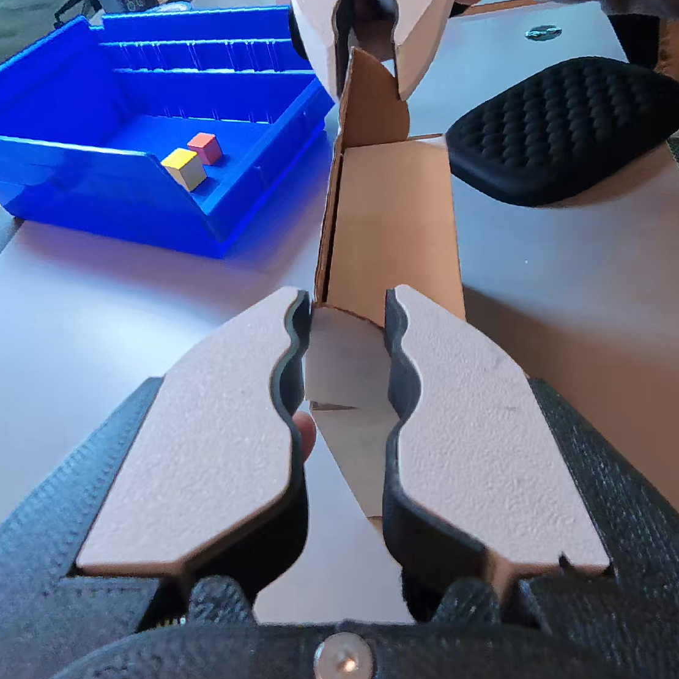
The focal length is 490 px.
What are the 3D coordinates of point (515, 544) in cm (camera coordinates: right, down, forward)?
(2.3, 2.7, 6.6)

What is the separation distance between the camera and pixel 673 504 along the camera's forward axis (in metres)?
0.217

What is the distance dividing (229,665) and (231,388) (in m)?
0.048

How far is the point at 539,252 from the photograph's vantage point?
321mm

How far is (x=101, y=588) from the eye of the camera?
0.062 meters

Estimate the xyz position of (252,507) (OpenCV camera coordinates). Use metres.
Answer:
(-0.012, 0.024, 0.071)

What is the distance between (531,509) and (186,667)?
1.88 inches

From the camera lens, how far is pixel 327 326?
143 millimetres

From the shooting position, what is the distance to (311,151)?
1.482 ft

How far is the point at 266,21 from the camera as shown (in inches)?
16.47

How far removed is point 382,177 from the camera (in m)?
0.208

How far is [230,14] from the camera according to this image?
1.406 ft

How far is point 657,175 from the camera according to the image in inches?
13.41

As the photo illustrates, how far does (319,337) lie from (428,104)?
0.393m

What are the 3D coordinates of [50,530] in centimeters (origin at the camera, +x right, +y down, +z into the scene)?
(-3.9, 2.6, 6.8)
